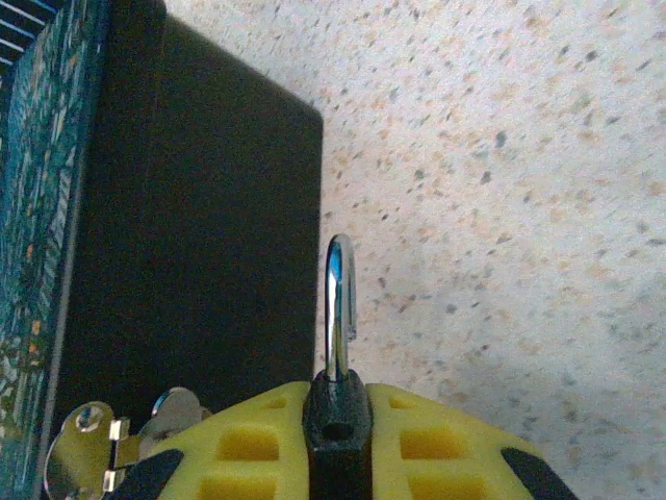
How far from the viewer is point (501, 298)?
0.11 m

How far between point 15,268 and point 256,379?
7.4cm

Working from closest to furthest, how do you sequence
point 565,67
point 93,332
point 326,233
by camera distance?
1. point 93,332
2. point 565,67
3. point 326,233

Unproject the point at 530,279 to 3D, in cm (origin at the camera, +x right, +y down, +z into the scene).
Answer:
(5.2, 0.7, 10.8)

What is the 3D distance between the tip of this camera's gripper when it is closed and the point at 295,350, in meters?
0.05

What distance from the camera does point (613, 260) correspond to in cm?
9.8

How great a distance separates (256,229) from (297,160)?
0.03m

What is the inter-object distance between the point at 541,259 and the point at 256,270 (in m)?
0.08

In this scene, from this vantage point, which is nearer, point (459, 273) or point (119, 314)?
point (119, 314)

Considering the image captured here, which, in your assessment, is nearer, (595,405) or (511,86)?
(595,405)

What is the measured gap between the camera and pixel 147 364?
0.10m

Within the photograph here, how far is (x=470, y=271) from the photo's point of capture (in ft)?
0.39

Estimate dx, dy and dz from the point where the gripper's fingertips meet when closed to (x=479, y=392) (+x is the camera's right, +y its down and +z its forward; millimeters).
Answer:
(39, 4, 19)

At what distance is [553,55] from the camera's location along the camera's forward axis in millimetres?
113

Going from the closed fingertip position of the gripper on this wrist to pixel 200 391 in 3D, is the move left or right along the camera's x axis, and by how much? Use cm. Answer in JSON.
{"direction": "left", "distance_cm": 3.9}

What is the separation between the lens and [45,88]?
11.7 centimetres

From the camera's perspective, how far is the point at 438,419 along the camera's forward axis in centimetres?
7.2

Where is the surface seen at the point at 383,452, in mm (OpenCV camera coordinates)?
(8, 31, 63)

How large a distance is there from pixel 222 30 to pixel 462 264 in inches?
7.49

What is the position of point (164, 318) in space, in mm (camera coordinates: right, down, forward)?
(-44, 17, 106)

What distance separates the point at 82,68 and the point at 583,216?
0.427 ft

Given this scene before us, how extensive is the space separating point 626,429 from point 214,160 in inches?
4.97

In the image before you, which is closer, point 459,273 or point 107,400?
point 107,400

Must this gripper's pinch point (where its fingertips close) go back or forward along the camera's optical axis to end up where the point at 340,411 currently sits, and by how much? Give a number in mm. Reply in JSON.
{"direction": "back", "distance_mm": 22}

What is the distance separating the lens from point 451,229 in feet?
0.41

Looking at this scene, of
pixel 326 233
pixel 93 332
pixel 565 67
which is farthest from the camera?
pixel 326 233

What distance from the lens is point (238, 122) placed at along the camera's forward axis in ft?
0.43
